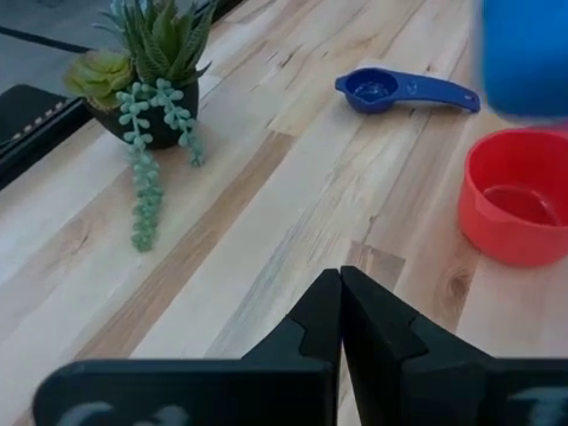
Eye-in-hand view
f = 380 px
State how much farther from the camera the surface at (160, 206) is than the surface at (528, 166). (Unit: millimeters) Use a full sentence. The range offset of the surface at (160, 206) beyond the surface at (528, 166) is 67 millimetres.
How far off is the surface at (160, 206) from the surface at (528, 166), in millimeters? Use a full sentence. Measured in 3D, the distance from the surface at (528, 166) to the surface at (160, 206) is 285 millimetres.
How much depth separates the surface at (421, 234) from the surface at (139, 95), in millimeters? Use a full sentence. The depth offset of the surface at (139, 95) relative to the surface at (421, 234) is 48 millimetres.
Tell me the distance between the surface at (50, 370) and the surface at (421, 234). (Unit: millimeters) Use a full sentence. Measured in 3D, the distance from the surface at (50, 370) to the surface at (421, 234) is 266 millimetres.
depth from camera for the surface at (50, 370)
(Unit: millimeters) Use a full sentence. From the lens, the surface at (50, 370) is about 251 millimetres away.
